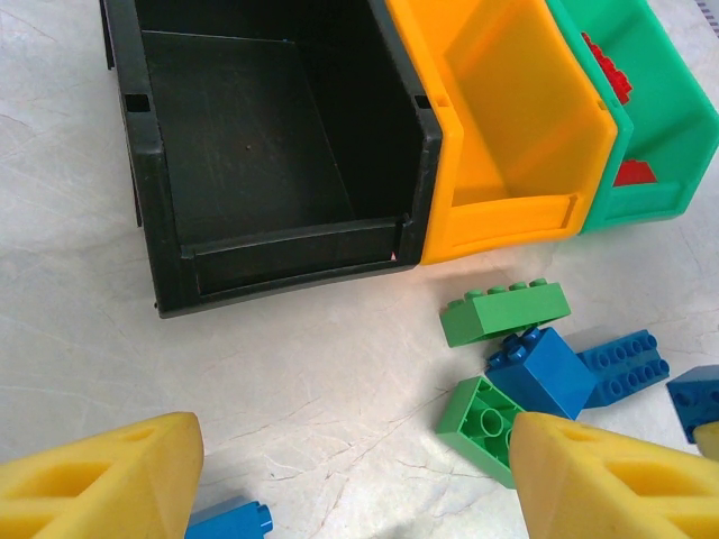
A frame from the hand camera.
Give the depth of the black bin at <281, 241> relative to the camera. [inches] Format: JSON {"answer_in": 7.0}
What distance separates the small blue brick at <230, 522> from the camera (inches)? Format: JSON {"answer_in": 6.2}
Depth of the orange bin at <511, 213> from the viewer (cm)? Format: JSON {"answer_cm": 23.6}
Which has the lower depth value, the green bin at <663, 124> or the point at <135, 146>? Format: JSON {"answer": "point at <135, 146>"}
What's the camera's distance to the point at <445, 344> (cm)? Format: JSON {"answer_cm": 24.3}
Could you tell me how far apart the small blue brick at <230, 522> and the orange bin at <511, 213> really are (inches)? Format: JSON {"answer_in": 7.6}
